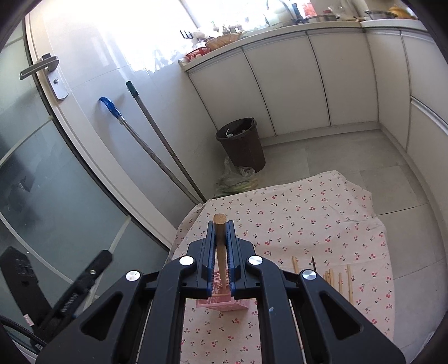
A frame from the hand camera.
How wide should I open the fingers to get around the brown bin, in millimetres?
Maybe 216 millimeters.
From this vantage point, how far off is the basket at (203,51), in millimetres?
Maybe 908 millimeters.
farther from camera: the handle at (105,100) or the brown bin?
It would be the brown bin.
